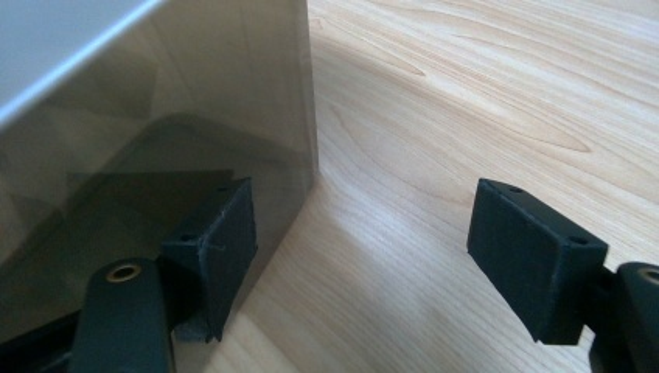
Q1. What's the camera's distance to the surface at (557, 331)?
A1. 7.2 cm

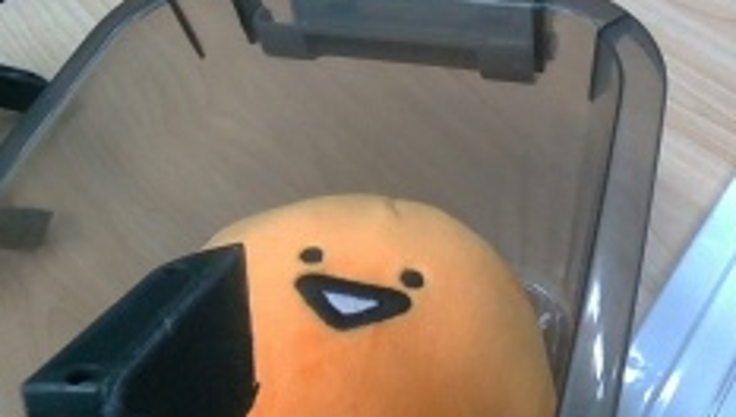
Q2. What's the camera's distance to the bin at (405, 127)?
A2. 23.5 cm

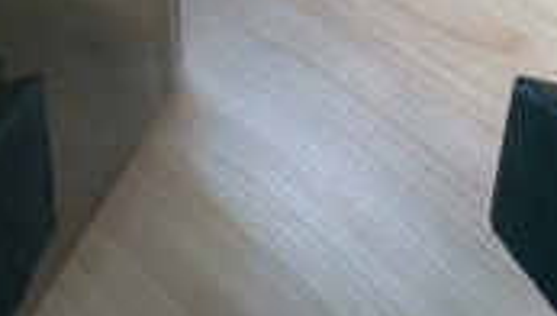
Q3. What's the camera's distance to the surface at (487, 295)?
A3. 15.1 cm

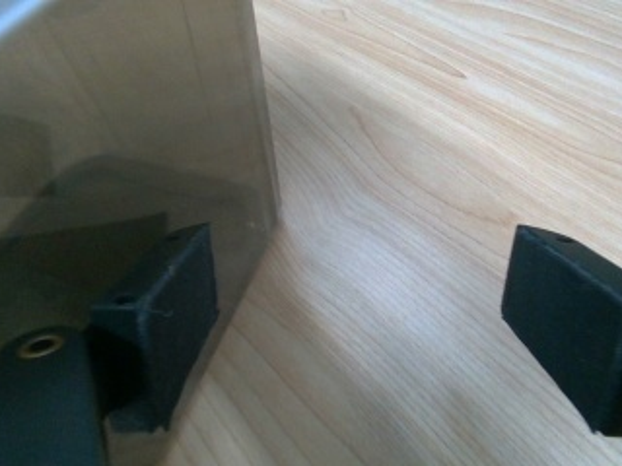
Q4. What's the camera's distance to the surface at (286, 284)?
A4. 16.1 cm

